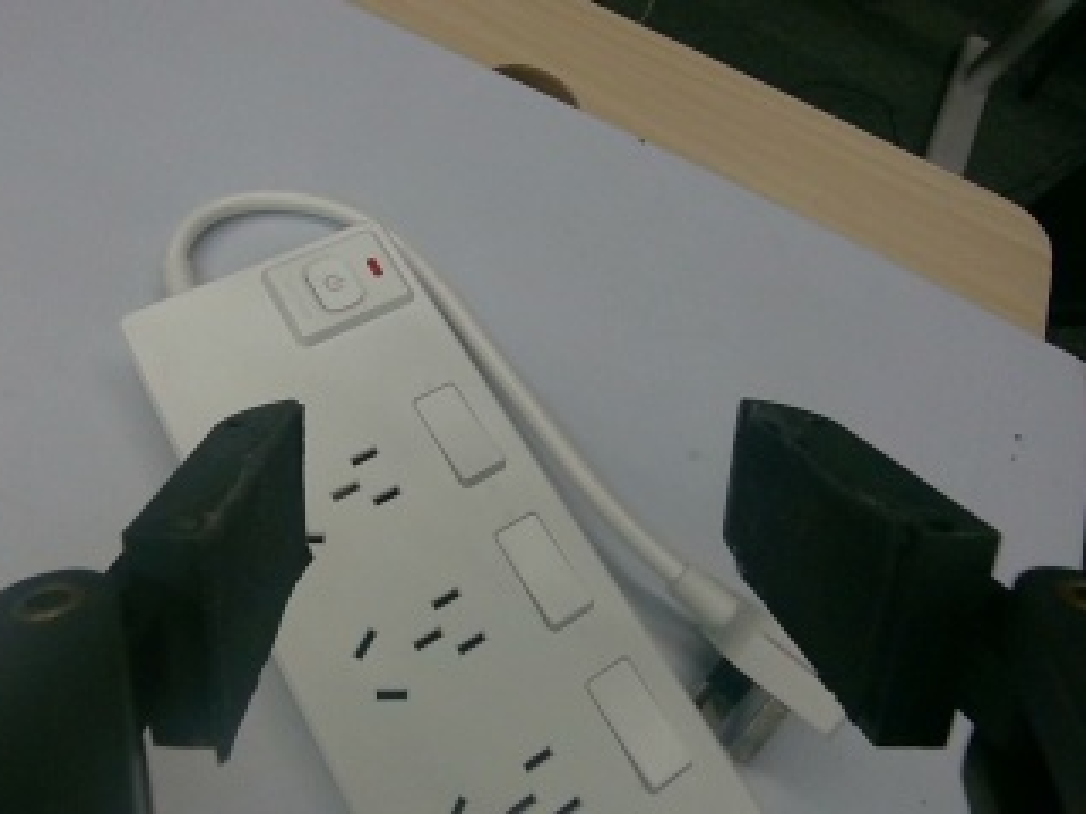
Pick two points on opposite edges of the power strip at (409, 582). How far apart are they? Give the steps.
True size ≈ 8.3 cm
Edge pixels: (282, 665), (551, 492)
Size in pixels = √((551 − 282)² + (665 − 492)²) = 320 px
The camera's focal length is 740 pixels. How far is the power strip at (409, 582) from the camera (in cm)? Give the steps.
Distance from the camera = focal length × true size ÷ size in pixels = 740 × 8.3 ÷ 320 = 19.2 cm
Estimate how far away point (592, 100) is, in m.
0.337
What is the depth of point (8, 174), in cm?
24.9
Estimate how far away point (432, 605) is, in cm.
18.8
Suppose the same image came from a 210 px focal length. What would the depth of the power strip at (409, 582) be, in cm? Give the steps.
Distance from the camera = focal length × true size ÷ size in pixels = 210 × 8.3 ÷ 320 = 5.4 cm
